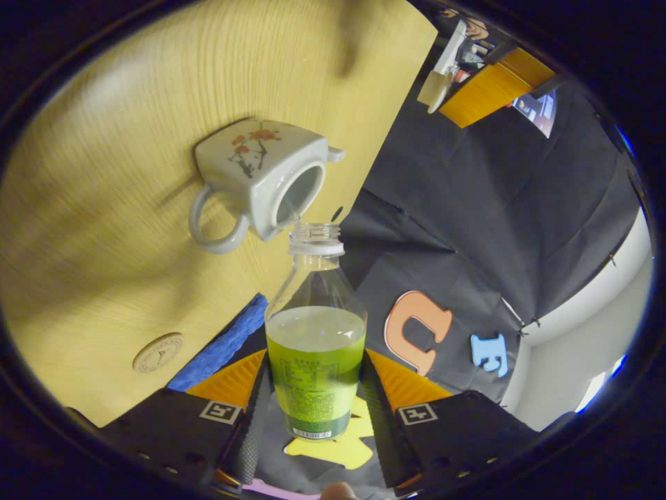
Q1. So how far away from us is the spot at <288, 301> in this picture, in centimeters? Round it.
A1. 11 centimeters

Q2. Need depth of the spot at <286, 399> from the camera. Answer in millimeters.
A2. 106 millimeters

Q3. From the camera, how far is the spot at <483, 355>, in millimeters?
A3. 722 millimeters

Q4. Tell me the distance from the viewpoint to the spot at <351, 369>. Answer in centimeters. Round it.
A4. 11 centimeters

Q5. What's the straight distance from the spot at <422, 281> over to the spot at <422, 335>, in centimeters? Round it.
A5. 22 centimeters

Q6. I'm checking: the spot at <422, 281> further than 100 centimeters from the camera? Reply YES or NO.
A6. NO

